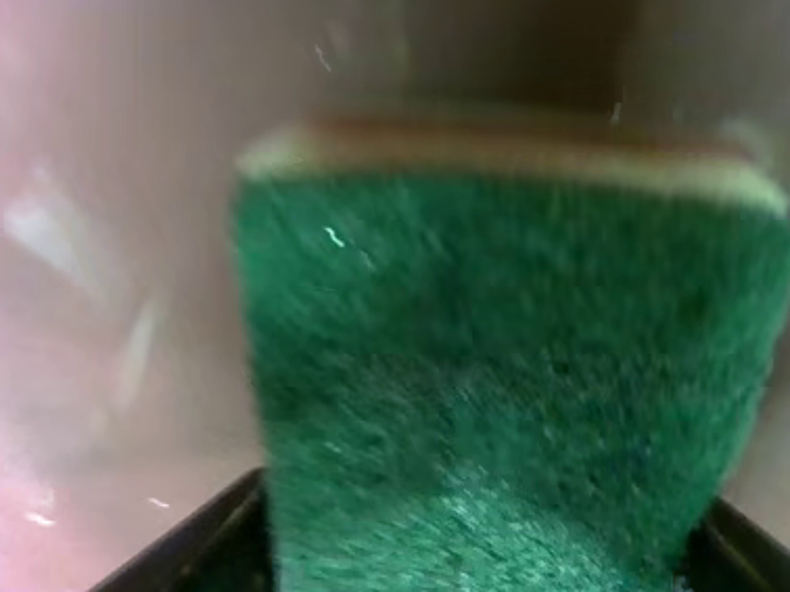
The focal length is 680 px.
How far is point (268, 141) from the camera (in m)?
0.091
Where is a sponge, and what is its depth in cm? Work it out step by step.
Pixel: (517, 285)
Edges: (253, 379), (763, 379)
Size in the image = 763 − 253 = 510 px
True size ≈ 5.5 cm
Depth = focal length × true size / size in the image = 680 × 5.5 / 510 = 7.3 cm
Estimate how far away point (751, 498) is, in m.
0.110
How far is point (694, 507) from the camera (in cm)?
7.8
